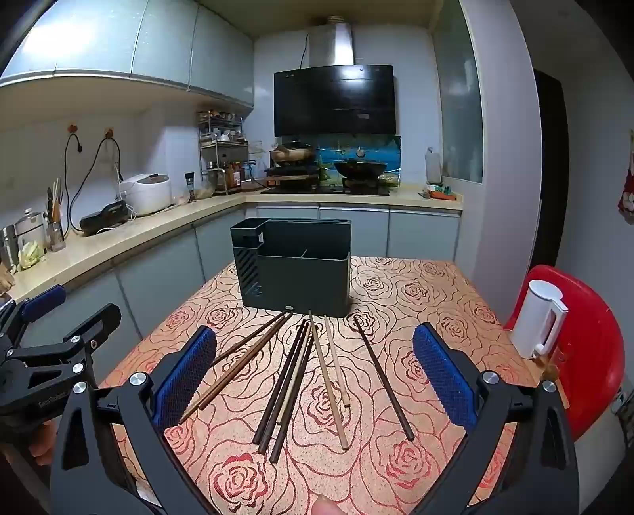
Calculate the distance from point 172,228 to the chopsticks located at 295,388. Reply in plain English.
Around 31.8 inches, point to point.
Find the depth of the dark utensil holder located at 295,269. Reply in plain English.
Its depth is about 16.5 inches.
If I'm looking through this camera, how far away is point 183,318? Reply in plain English.
17.1 inches.
The chopsticks located at 295,388 is how far from the camera? Reply in plain English.
11.2 inches.
Are the camera and the worktop located at 416,285 separated by more than 41 inches?
No
Tell me if point 345,391 is beyond 20 inches from the camera.
No
